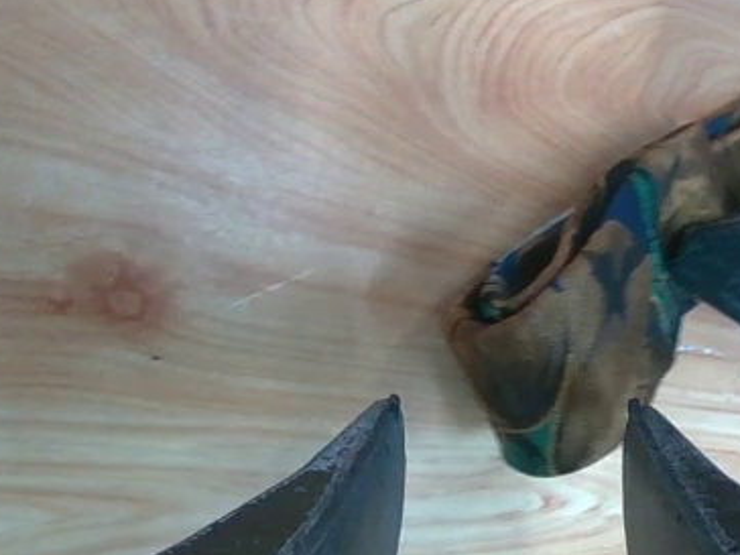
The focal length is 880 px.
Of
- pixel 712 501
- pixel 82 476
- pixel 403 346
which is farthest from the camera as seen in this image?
pixel 403 346

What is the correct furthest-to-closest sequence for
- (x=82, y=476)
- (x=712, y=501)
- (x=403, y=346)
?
(x=403, y=346)
(x=82, y=476)
(x=712, y=501)

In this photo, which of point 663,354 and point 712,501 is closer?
point 712,501

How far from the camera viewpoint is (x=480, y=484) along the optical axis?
179 mm

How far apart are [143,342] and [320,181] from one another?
0.039m

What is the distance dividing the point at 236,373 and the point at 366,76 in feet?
0.180

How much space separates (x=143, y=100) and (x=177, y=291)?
0.029 m

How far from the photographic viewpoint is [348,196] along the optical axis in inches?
6.15

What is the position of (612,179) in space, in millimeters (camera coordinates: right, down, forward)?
(47, -19, 167)

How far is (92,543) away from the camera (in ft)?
0.478

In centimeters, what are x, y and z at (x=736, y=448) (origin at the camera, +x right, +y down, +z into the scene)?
(9.6, 4.5, 21.6)

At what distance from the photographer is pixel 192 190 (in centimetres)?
14.4

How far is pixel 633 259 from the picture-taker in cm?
15.5

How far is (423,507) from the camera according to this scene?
0.174 metres

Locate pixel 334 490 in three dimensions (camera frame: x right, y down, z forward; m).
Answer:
(-0.004, 0.025, 0.103)

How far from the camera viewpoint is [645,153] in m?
0.175

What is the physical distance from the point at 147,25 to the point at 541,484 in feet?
0.388

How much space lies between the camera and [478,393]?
6.07 inches

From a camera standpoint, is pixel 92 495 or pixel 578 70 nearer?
pixel 92 495

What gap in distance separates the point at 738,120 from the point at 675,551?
4.91 inches

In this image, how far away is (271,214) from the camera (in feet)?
0.493
